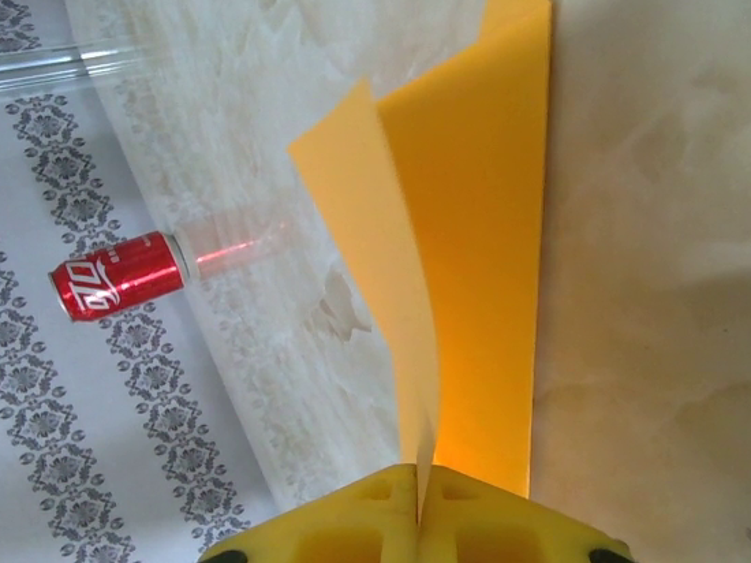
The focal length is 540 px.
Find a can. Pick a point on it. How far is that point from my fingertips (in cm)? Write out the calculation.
Where the fingertips would meet: pixel (414, 493), depth ~ 9.3 cm
Can: pixel (118, 275), depth ~ 51.4 cm
Ahead = object depth - fingertip depth = 51.4 - 9.3 = 42.1 cm
Right of the fingertips ~ -28.3 cm
Down from the fingertips ~ -4.9 cm
Straight-line distance = sqrt(ahead**2 + right**2 + down**2) = sqrt(42.1**2 + (-28.3)**2 + (-4.9)**2) = 51.0 cm
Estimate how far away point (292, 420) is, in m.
0.386
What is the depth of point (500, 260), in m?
0.105
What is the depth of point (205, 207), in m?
0.361
